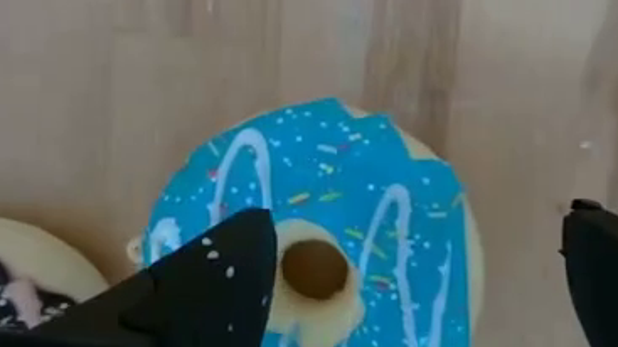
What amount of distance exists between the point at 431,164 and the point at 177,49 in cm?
8.0

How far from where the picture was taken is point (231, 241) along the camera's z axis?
8.7cm

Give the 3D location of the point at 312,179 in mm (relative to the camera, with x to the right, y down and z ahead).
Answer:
(1, 1, 119)

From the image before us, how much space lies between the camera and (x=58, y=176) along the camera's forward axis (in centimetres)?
16.8

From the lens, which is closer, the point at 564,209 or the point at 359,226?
the point at 359,226

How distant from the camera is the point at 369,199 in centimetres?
11.8

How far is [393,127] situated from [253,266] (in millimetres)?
51

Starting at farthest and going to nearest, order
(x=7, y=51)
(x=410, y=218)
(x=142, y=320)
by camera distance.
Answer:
(x=7, y=51), (x=410, y=218), (x=142, y=320)

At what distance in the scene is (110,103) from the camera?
0.16 metres

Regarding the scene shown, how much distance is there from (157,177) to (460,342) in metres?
0.09

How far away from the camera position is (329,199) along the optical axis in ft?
0.39

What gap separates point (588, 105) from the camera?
137mm

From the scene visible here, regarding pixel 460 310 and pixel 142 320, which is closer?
pixel 142 320

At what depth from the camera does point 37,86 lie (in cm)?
16.5

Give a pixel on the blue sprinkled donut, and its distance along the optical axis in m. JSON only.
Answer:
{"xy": [332, 201], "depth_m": 0.119}

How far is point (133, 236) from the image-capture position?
16.7cm

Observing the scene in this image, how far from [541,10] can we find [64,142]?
139 mm

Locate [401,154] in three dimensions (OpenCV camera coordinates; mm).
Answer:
(21, -4, 120)
